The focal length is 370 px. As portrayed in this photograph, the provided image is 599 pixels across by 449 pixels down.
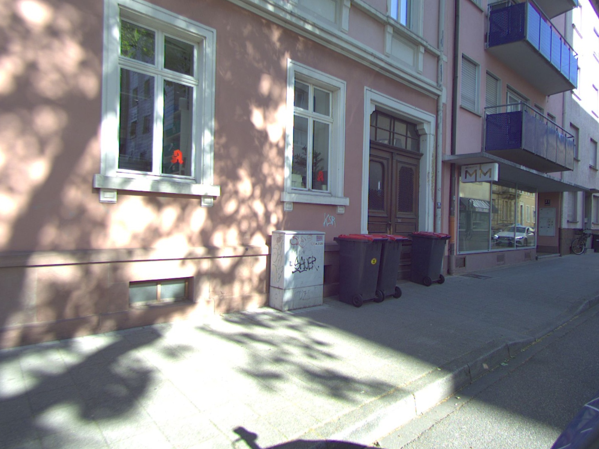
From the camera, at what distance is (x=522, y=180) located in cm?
1219

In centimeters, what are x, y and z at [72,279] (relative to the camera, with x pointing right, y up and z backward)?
(-232, -54, -379)

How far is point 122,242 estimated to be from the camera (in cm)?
418

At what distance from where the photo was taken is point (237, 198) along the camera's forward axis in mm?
5153

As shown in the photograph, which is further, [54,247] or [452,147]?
[452,147]

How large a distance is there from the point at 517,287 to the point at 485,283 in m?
0.60

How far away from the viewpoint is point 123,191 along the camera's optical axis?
4174 mm

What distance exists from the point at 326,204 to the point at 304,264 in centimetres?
130

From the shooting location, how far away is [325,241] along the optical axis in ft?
18.7

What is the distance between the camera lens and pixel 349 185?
22.0 ft

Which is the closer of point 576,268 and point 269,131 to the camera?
point 269,131

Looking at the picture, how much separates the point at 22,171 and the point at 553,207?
1771 centimetres

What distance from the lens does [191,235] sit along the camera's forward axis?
15.5 ft

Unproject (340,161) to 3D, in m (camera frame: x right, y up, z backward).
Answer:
(0.72, 1.06, -6.51)

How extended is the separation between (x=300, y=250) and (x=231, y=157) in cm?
159

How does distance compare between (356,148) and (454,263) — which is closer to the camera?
(356,148)

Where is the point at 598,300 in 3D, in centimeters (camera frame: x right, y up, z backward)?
(575, -139, -723)

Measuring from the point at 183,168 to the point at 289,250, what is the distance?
6.20 ft

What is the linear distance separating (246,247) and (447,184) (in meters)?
5.94

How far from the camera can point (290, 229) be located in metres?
5.73

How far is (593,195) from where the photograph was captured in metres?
18.8

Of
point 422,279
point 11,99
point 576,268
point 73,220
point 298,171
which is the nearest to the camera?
point 11,99

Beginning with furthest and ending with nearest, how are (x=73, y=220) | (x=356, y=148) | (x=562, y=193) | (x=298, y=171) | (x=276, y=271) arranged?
(x=562, y=193), (x=356, y=148), (x=298, y=171), (x=276, y=271), (x=73, y=220)
